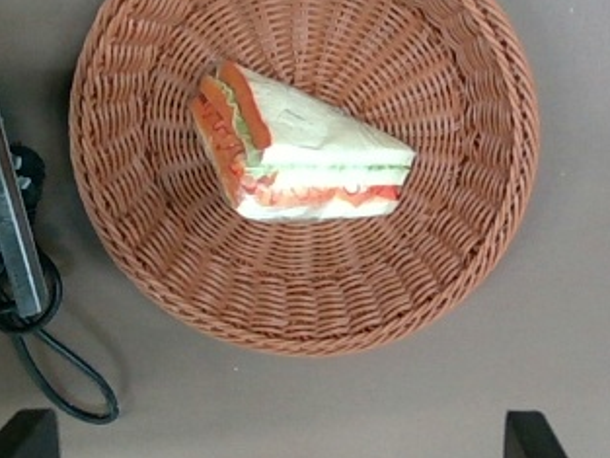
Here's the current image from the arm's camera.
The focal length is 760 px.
[request] Compare the sandwich and the basket @ (464,191). Which is longer in real life?
[reply] the basket
[request] right or left: where does the sandwich have to go to get to the basket @ (464,191)?
[reply] right
